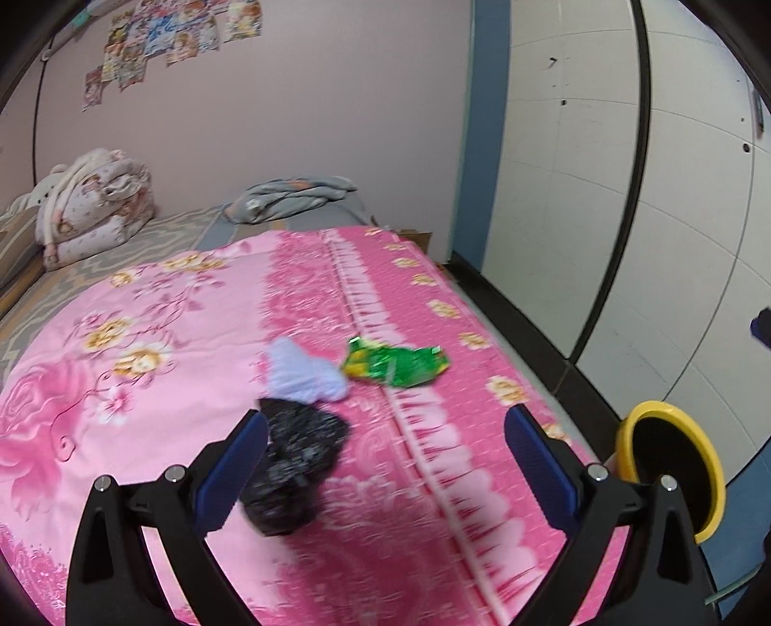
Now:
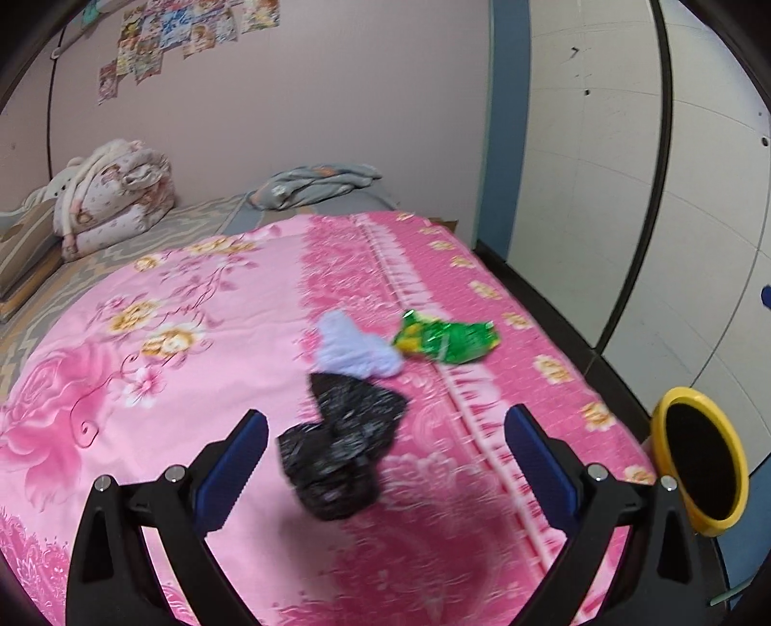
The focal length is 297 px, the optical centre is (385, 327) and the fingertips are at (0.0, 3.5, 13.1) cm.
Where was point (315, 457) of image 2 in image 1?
[256, 479]
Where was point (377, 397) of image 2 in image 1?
[321, 422]
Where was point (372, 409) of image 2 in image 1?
[316, 433]
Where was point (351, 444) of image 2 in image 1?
[285, 469]
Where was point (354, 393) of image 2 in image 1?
[299, 417]
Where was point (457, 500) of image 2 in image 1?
[393, 522]
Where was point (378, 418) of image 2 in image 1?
[319, 443]
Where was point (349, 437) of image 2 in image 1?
[285, 462]
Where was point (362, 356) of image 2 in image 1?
[309, 382]
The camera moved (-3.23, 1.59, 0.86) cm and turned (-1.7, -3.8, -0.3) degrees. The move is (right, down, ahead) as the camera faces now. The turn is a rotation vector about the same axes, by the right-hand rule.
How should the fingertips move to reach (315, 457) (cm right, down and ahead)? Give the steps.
Match in image 1: (256, 479)
Lens distortion: too large to triangulate
Depth ≈ 16.5 cm
Right of the camera ≈ -4.2 cm
Down from the camera ≈ 7.9 cm
From the fingertips = (right, down, depth) - fingertips = (-4.2, 7.9, 16.5) - (0.0, 3.5, 13.1) = (-4.2, 4.4, 3.4) cm
Between the fingers? no
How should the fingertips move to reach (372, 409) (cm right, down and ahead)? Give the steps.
Match in image 1: (316, 433)
Lens distortion: too large to triangulate
Depth ≈ 21.5 cm
Right of the camera ≈ -1.0 cm
Down from the camera ≈ 6.1 cm
From the fingertips = (right, down, depth) - fingertips = (-1.0, 6.1, 21.5) - (0.0, 3.5, 13.1) = (-1.0, 2.6, 8.4) cm
Between the fingers? no
